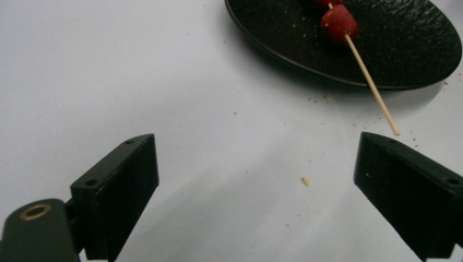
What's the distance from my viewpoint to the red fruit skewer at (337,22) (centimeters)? 18.2 centimeters
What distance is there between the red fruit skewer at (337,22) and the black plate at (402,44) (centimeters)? 7.4 centimeters
